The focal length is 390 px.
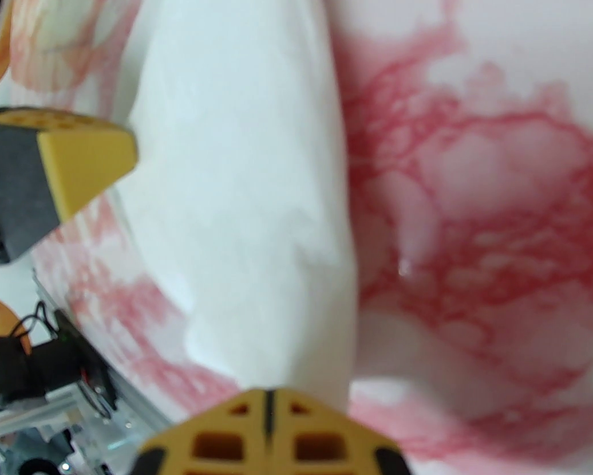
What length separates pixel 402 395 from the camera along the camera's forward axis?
0.328ft

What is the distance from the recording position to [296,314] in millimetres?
102

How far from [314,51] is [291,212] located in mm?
41

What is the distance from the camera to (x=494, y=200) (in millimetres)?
72

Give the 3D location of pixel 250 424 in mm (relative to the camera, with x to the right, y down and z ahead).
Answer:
(-9, 39, 71)

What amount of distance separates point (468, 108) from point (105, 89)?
0.187 meters

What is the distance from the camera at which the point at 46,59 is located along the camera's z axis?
264mm

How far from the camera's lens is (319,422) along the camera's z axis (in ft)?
0.239

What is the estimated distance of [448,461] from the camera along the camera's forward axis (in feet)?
0.309

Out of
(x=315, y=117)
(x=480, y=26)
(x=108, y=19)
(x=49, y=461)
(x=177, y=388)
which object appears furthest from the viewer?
(x=49, y=461)

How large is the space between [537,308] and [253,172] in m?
0.081

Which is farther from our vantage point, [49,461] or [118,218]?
[49,461]

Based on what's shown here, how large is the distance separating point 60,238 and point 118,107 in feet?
0.734

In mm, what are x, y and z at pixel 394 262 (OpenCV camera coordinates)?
(24, 6, 93)

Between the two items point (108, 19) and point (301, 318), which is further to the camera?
point (108, 19)

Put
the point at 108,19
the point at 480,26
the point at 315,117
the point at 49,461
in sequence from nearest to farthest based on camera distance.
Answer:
the point at 480,26 < the point at 315,117 < the point at 108,19 < the point at 49,461

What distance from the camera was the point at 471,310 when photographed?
0.082 metres

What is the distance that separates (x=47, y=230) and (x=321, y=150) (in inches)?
4.13

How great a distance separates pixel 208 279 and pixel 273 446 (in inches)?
3.05

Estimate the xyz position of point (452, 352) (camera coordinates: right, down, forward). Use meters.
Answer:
(0.040, 0.029, 0.087)

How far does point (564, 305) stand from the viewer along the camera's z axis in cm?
6.5

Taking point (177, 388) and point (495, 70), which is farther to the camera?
point (177, 388)

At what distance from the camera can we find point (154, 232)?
156 mm
